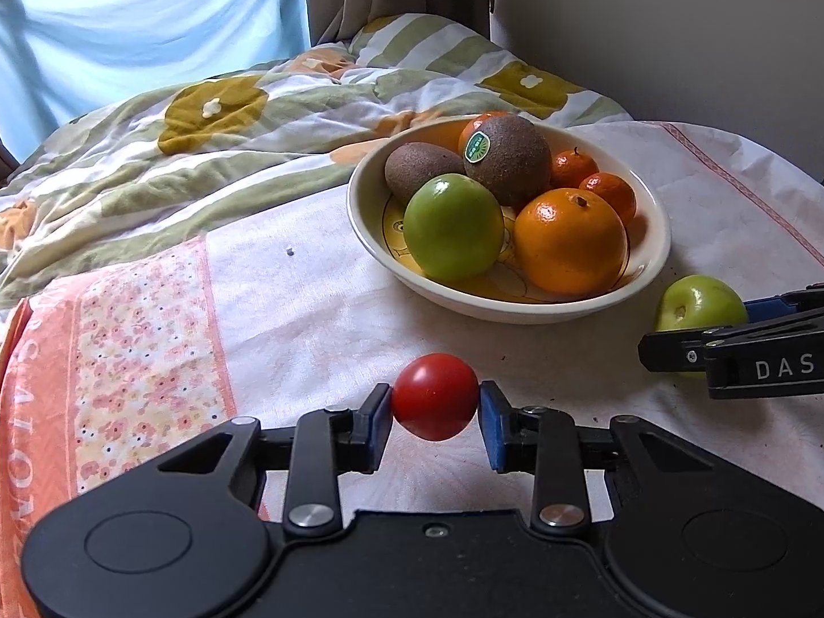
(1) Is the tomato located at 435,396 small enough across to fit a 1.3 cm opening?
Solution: no
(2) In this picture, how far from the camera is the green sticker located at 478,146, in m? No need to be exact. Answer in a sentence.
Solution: The green sticker located at 478,146 sits 0.23 m from the camera.
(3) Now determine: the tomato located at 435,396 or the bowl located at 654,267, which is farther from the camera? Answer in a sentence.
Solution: Of the tomato located at 435,396 and the bowl located at 654,267, the one farther from the camera is the bowl.
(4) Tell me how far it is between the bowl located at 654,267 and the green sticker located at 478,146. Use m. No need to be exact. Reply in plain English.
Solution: Straight-line distance, the bowl located at 654,267 to the green sticker located at 478,146: 0.12 m.
